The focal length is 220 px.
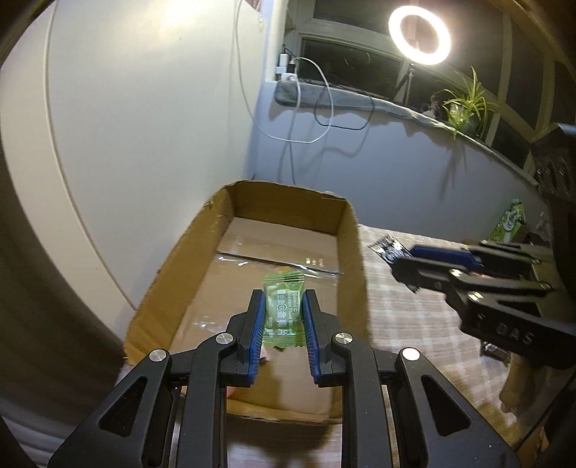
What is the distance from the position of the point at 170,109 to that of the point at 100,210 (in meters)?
0.138

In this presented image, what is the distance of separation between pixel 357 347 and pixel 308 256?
8.23 inches

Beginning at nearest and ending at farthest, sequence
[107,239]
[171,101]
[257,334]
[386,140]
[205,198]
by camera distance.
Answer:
[257,334] → [107,239] → [171,101] → [205,198] → [386,140]

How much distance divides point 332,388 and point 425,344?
12.7cm

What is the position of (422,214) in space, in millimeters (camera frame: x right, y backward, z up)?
(548, -752, 97)

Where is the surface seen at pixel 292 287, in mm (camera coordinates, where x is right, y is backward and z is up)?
(5, -125, -28)

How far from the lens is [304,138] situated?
0.649 meters

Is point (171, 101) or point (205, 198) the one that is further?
point (205, 198)

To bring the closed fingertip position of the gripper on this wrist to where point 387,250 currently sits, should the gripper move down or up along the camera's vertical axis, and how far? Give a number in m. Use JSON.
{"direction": "up", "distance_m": 0.026}

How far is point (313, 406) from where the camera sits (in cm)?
14.5

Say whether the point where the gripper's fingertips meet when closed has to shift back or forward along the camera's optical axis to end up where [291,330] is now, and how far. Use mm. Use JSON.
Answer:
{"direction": "back", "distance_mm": 20}

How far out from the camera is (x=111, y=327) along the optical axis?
14.0cm

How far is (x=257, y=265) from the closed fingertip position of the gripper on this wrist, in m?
0.133

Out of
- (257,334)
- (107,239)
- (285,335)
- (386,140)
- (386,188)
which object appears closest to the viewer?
(257,334)

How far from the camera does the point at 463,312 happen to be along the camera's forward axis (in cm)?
7.4

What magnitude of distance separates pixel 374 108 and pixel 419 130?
0.566ft

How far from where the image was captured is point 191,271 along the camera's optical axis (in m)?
0.212

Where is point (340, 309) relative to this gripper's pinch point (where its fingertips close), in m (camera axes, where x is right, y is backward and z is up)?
(0.058, -0.084, -0.038)

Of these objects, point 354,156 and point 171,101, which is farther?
point 354,156

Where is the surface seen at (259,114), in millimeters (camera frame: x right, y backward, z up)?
(-76, -594, 377)

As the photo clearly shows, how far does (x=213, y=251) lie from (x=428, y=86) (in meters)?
1.162

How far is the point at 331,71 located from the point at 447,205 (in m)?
1.006

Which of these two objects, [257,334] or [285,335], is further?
[285,335]

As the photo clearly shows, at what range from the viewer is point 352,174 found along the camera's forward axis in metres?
0.705

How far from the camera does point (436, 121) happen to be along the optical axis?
521 mm

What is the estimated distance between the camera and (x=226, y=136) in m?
0.391

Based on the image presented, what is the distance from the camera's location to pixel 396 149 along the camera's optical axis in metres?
0.621
